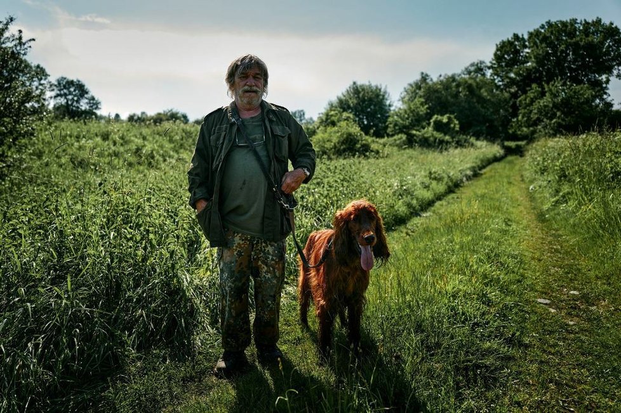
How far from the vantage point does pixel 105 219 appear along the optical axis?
3.84m

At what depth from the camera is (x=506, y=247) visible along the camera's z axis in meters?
5.41

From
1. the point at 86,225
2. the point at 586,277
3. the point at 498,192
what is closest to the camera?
the point at 86,225

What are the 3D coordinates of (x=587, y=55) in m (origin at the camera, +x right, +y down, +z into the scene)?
(26.61, -14.51, 35.00)

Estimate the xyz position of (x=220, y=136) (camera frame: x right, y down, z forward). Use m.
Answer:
(-0.74, -0.58, 2.99)

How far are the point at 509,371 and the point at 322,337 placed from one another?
1.47m

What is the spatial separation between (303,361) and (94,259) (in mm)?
2091

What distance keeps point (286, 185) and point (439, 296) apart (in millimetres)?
1976

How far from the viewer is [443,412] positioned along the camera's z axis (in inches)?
93.7

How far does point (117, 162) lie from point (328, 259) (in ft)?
12.6

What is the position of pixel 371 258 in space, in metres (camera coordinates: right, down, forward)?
(0.49, 0.42, 2.92)

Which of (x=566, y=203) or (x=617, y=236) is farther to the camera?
(x=566, y=203)

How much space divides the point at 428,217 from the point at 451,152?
12.8 m

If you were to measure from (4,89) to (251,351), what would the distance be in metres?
5.43

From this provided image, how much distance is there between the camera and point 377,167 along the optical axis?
12.3 m

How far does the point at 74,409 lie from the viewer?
2.63 metres

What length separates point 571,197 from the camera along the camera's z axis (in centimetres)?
715

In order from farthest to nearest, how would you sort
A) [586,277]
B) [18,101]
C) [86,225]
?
[18,101] → [586,277] → [86,225]

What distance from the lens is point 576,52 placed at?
115ft

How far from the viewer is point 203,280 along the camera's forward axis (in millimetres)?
4008

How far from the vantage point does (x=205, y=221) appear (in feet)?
9.84

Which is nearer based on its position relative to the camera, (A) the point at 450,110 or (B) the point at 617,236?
(B) the point at 617,236
